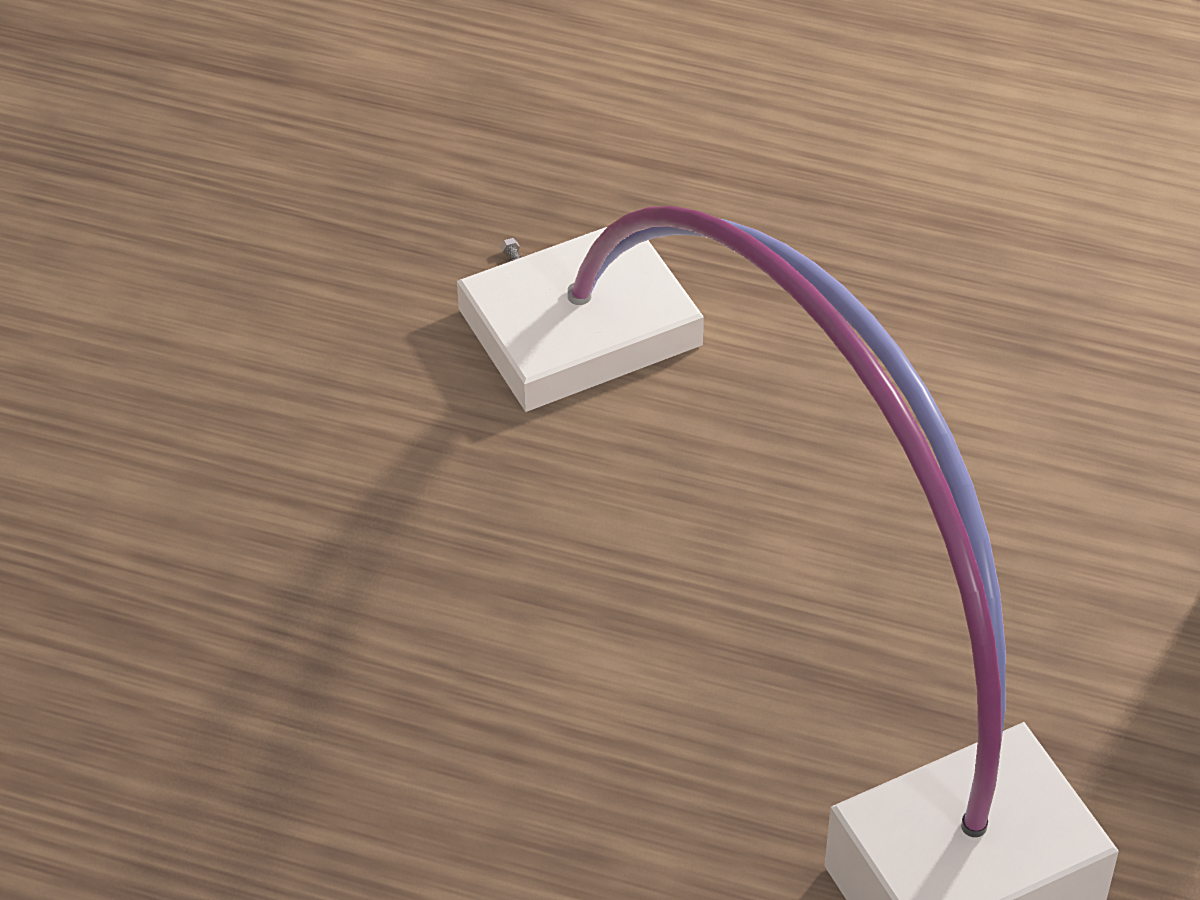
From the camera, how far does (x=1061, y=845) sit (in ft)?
4.232

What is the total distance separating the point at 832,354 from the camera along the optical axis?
1567 millimetres

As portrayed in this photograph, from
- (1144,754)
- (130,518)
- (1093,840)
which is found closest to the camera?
(1093,840)

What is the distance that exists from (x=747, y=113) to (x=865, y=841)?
1.843 feet

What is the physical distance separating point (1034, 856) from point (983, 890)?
0.102 feet

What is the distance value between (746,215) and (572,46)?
0.183 m

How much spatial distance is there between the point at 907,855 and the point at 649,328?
380 millimetres

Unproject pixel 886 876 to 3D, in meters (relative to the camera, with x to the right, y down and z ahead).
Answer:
(0.132, 0.196, 1.280)

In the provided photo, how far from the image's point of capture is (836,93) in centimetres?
170.9

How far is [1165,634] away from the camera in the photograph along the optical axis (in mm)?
1438

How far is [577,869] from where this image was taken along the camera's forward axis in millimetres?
1348

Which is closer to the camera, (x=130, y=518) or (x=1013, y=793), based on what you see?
(x=1013, y=793)

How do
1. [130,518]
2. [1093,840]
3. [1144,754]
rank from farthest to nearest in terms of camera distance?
[130,518] → [1144,754] → [1093,840]

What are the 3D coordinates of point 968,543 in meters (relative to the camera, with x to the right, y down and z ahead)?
(0.158, 0.040, 1.196)

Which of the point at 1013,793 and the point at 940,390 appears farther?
the point at 940,390

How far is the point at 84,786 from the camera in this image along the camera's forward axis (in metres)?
1.381

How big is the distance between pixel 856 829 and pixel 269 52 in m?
0.694

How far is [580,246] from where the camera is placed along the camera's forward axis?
1586 millimetres

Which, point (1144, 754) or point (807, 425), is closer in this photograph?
point (1144, 754)

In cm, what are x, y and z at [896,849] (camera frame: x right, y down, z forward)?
(13.8, 18.5, 128.9)

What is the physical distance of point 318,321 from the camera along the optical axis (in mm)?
1586

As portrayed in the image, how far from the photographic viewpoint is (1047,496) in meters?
1.499

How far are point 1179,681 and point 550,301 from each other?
15.98 inches
